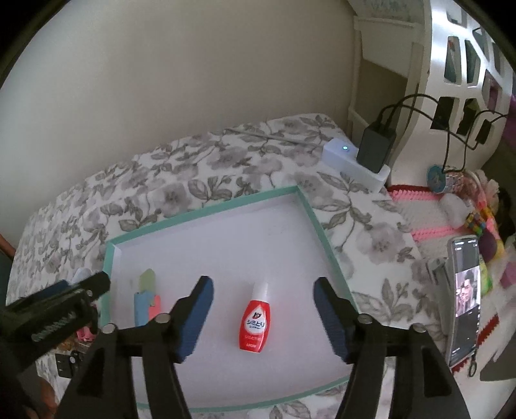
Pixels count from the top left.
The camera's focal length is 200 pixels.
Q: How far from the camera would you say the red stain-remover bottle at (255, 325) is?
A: Its depth is about 17.2 cm.
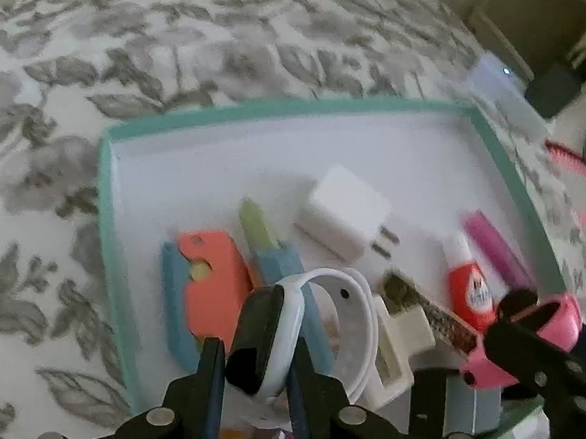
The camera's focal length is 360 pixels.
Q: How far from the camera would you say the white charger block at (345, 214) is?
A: Its depth is about 18.8 cm.
